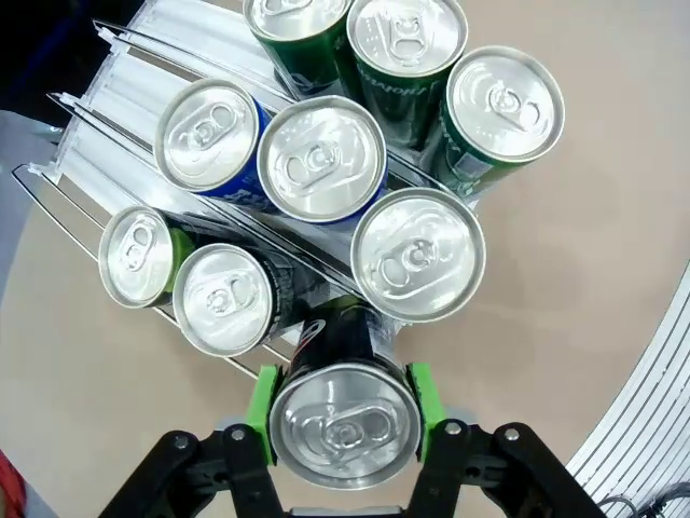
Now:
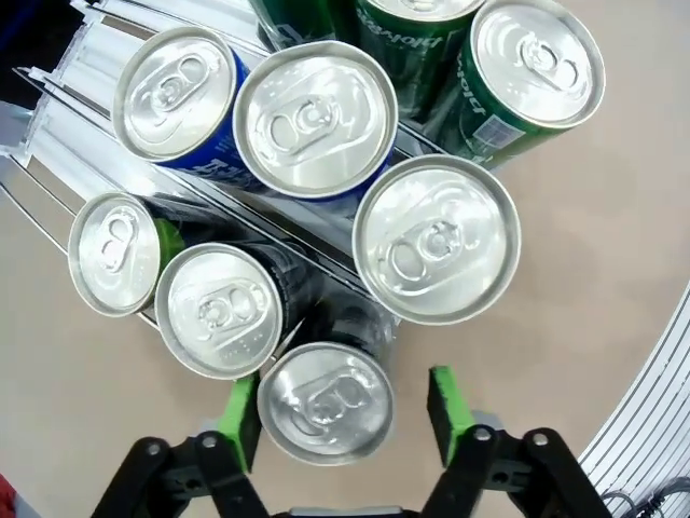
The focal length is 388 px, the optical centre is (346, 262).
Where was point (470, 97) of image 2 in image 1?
[448, 138]
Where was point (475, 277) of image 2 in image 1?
[450, 284]
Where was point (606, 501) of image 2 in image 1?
[607, 505]
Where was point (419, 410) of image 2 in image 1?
hidden
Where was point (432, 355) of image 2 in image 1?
[431, 358]
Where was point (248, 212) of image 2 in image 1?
[265, 229]
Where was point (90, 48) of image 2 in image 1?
[117, 76]
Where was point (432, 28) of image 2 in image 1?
[417, 81]
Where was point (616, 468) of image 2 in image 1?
[616, 473]
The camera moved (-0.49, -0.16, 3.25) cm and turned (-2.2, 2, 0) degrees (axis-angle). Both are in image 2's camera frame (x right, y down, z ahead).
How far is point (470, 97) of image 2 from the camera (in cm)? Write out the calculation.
In image 1: (448, 138)
Lens distortion: too large to triangulate
Depth ≈ 12.2 cm
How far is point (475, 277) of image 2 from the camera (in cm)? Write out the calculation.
In image 1: (450, 284)
Lens distortion: small
Without the rotation = (450, 284) rotated by (2.2, -2, 0) degrees = (435, 269)
Shift in x = 435 - 475 = -40 px
Pixels from centre = 435 - 346 = 89 px
Depth = (focal length × move right - pixels from centre × move ahead) / shift = (388 × (-0.49) - 89 × 3.25) / (-40) = (-190.12 - 289.25) / (-40) = -479.37 / (-40) = 12.0 cm
